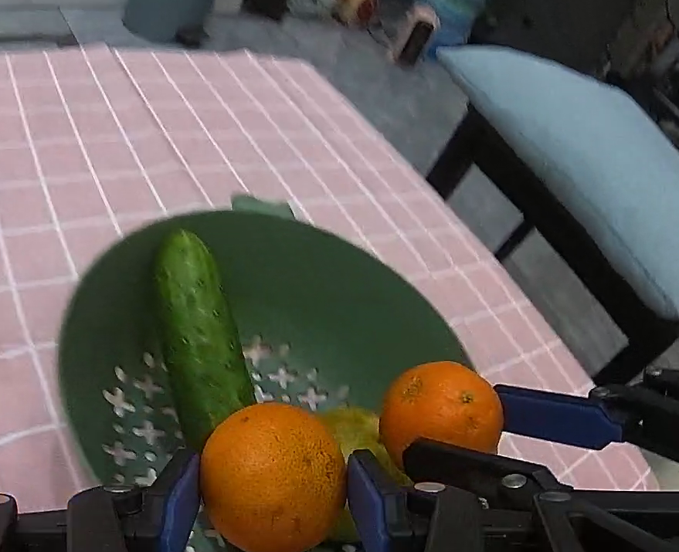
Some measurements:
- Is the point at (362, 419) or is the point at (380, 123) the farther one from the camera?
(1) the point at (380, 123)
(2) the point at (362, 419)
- 1
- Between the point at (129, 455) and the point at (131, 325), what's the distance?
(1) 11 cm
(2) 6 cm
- 2
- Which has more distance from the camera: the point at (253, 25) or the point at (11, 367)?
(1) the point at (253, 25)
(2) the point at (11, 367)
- 1
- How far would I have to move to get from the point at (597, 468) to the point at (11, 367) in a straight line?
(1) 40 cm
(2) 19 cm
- 1
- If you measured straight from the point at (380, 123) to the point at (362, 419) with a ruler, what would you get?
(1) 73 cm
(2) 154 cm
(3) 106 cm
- 2
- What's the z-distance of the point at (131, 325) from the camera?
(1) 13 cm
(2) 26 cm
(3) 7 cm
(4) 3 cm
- 2
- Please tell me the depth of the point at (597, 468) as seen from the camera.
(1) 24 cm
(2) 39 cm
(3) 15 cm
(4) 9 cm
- 2
